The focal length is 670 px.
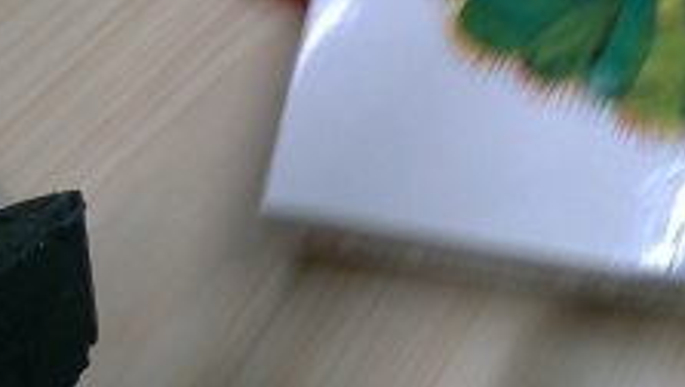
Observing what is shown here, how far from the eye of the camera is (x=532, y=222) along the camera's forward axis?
110mm

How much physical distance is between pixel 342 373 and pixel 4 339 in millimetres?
69

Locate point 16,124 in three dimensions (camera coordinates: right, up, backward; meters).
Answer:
(-0.069, 0.015, -0.142)

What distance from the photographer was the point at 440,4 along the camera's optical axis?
5.04 inches

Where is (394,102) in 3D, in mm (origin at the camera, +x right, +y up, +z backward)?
(9, 16, -118)

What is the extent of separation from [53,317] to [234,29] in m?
0.097

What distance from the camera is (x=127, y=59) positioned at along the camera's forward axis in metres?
0.150

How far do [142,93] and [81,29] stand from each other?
0.024m

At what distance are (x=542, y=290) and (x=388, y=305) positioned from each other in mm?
31

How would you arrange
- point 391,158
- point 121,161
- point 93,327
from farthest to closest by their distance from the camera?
point 121,161, point 391,158, point 93,327

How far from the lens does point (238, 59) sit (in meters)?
0.151

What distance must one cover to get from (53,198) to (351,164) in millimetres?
49

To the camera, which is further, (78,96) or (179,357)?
(78,96)

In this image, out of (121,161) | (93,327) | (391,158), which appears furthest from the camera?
(121,161)

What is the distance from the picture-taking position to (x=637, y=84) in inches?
4.81

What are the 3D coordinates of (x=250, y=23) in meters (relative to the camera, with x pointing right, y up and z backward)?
(-0.022, 0.040, -0.156)

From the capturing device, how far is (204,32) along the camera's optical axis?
15.4cm

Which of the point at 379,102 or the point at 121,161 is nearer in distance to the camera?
the point at 379,102

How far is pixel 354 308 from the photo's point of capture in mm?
128

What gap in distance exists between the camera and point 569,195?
0.112 metres

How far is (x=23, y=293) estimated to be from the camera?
6.8 cm
